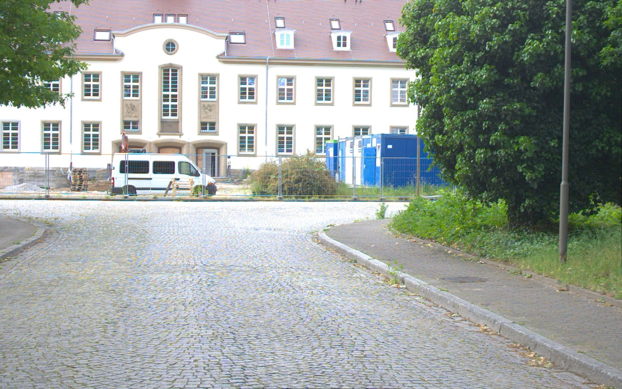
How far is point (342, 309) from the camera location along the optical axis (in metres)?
12.4

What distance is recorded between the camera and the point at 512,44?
58.1ft

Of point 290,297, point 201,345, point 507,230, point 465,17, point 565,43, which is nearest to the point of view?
point 201,345

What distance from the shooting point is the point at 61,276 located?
53.3 ft

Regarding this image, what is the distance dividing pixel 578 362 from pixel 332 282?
6636mm

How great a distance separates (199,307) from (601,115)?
8.78 metres

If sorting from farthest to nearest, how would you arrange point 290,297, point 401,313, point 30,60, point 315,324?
point 30,60 → point 290,297 → point 401,313 → point 315,324

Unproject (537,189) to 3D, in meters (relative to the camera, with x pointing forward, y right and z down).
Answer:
(18.78, 3.87, -0.01)

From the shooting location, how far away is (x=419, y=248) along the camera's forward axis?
2120 centimetres

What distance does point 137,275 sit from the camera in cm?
1625

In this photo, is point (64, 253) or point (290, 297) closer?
point (290, 297)

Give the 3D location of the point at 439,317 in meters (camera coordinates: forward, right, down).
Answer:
(12.60, 1.48, 1.43)

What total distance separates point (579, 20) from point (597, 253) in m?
3.80

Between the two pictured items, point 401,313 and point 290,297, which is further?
point 290,297

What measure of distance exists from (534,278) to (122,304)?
5.98m

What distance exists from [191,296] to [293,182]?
3883 cm

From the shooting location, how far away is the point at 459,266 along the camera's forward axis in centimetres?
1770

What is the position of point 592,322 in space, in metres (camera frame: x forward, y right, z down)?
(11.46, 2.93, 1.35)

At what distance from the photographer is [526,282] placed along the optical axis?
1530cm

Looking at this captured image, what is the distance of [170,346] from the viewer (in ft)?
31.5

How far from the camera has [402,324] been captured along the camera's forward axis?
1136 centimetres

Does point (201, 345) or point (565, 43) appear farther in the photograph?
point (565, 43)

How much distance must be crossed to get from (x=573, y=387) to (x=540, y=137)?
9.98m
